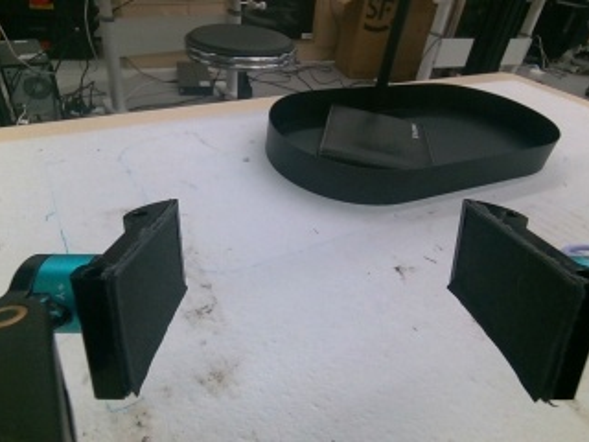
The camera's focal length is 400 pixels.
1. Estimate the distance that separates point x=453, y=424 and point x=288, y=385. I need it in cm. A rough figure will do.
~7cm
2. How far apart, point to point, are the tray seen at x=409, y=190 and point x=278, y=59, in cm? A rough figure will do.
~91cm
3. Which of the tray seen at x=409, y=190 and point x=437, y=341 is the camera farther from?
the tray seen at x=409, y=190
4. When you look at this photo, can you tell me which of the two, point x=2, y=345 or point x=518, y=361, is positioned farther away from the camera that took it?
point x=518, y=361
